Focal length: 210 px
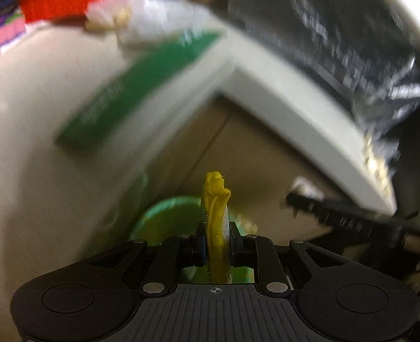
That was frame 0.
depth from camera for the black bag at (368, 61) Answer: 11.0 in
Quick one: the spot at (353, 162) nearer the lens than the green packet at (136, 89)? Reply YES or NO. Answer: NO
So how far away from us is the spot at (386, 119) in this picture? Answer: 13.6 in
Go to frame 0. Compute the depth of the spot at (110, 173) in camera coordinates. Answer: 5.0 in
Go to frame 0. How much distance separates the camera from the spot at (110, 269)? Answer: 2.6 in
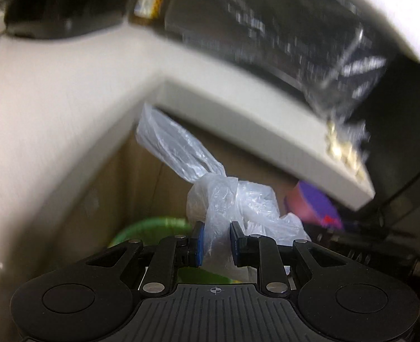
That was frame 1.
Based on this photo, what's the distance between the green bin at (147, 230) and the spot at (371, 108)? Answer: 24.1 in
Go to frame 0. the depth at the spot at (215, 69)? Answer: 9.3 in
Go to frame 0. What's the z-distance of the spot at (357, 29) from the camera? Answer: 9.8 in
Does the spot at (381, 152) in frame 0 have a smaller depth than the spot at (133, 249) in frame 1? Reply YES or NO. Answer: NO
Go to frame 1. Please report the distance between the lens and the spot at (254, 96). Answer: 14.1 in
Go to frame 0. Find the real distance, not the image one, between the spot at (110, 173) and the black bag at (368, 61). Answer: 18.3 in
